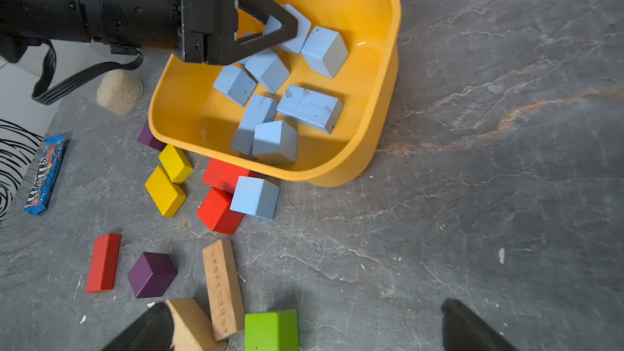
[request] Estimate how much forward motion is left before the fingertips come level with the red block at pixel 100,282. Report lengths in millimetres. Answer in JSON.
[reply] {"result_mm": 159}
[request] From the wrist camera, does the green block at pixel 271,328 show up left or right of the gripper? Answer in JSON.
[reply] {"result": "left"}
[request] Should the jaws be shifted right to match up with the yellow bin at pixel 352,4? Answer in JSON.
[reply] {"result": true}
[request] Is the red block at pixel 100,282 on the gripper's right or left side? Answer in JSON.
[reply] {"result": "left"}
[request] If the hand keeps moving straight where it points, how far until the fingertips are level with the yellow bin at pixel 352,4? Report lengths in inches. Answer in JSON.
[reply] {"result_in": 8}
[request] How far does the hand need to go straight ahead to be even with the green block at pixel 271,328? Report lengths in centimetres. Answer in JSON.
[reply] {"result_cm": 6}
